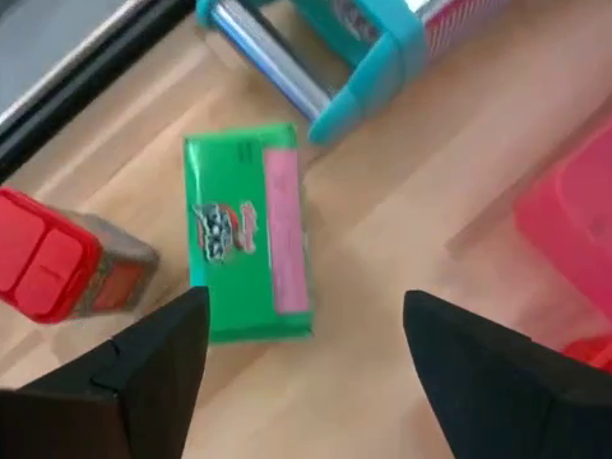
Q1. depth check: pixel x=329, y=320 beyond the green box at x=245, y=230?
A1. Yes.

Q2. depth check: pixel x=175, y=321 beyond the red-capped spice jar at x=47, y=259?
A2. No.

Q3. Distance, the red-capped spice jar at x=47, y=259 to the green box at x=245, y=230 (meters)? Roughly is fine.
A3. 0.11 meters.

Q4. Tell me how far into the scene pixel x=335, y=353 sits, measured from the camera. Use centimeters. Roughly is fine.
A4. 25 centimeters.

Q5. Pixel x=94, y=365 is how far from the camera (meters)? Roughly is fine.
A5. 0.06 meters.

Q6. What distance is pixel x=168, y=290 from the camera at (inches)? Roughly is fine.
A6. 10 inches.

